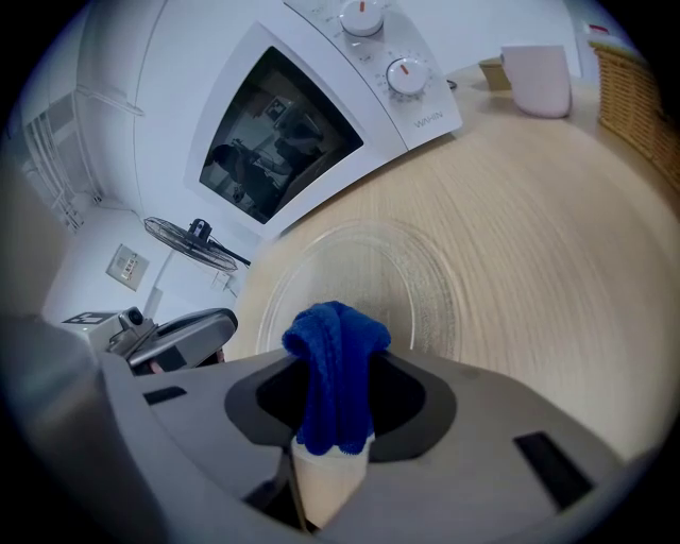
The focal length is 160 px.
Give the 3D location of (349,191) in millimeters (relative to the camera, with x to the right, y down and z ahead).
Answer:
(10, -129, 261)

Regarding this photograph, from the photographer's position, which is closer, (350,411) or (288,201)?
(350,411)

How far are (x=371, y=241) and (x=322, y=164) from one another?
0.479 ft

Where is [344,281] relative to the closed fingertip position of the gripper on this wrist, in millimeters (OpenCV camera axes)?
(9, -38, 59)

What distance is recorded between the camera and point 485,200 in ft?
0.34

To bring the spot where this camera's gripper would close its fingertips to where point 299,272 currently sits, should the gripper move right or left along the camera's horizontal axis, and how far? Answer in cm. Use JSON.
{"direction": "left", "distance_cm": 5.9}

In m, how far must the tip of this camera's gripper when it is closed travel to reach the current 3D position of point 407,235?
0.11

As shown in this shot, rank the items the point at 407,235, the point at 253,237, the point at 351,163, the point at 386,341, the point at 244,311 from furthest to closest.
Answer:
the point at 253,237
the point at 244,311
the point at 351,163
the point at 407,235
the point at 386,341

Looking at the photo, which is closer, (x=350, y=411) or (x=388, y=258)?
(x=350, y=411)

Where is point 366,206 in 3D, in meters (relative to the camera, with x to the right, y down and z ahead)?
(0.031, -0.081, 0.207)

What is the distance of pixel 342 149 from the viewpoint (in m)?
0.19

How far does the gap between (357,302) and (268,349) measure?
0.496 ft

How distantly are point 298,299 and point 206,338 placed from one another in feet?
0.39

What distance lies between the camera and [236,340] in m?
0.30

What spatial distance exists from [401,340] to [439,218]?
10.7 centimetres

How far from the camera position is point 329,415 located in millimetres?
70

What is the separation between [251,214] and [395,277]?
32.5 cm

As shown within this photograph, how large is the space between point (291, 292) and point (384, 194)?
0.603 feet

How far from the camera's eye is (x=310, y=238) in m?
0.27

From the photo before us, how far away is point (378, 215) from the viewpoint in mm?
181

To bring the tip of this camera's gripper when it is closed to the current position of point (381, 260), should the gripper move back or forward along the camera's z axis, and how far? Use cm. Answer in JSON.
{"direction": "forward", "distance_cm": 4.1}

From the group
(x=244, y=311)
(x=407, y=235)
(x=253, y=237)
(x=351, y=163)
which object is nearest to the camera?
(x=407, y=235)

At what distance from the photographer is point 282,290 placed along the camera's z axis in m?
0.24

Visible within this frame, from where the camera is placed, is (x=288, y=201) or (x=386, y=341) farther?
(x=288, y=201)

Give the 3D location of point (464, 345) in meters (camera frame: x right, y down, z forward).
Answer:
(0.072, 0.047, 0.076)

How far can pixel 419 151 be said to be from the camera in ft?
0.62

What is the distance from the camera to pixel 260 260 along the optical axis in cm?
41.7
